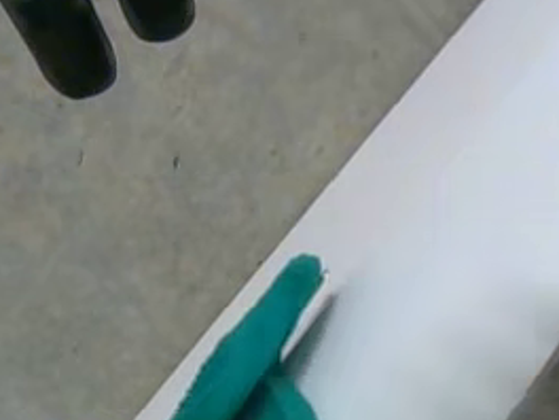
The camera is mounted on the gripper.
The surface at column 492, row 54 sits 56 centimeters from the camera.
Relative to the camera, the surface at column 168, row 196 sits at a depth of 64 centimeters.
Measured from the camera, the surface at column 15, row 39 is 60 centimeters away.
